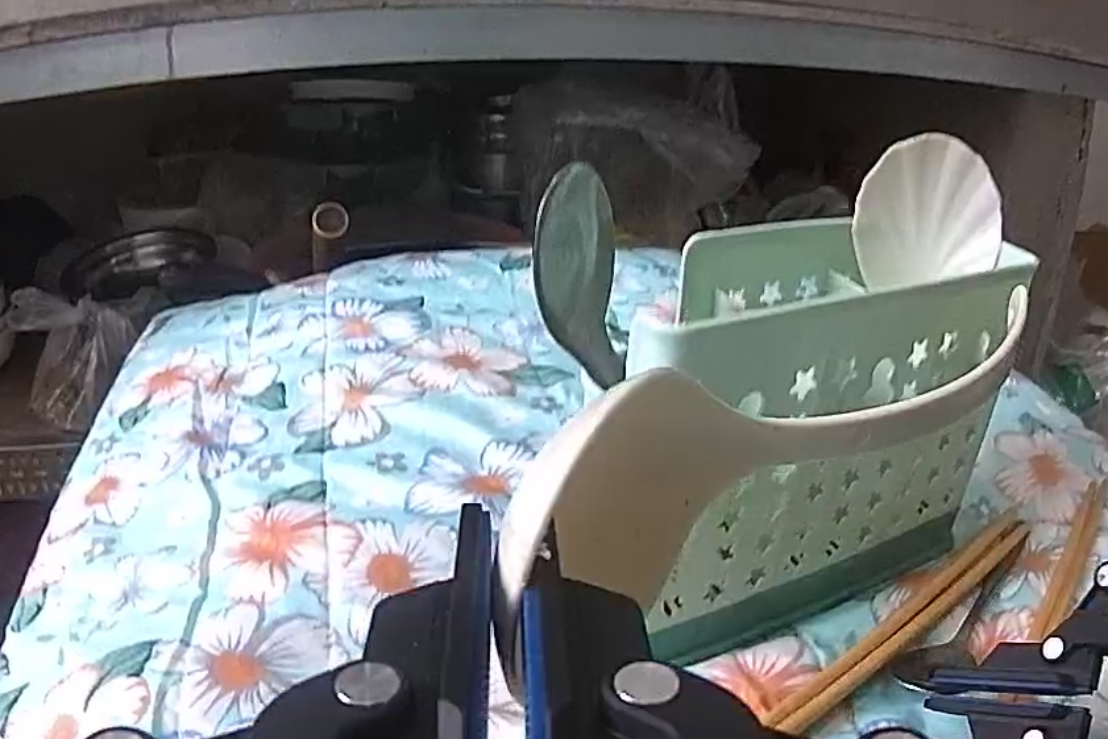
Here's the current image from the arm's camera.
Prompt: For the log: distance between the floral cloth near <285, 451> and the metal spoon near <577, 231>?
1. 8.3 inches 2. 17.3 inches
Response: 1

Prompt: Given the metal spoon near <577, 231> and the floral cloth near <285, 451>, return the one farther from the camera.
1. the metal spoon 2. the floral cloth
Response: 2

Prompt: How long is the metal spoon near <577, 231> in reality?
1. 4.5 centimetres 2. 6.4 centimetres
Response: 2

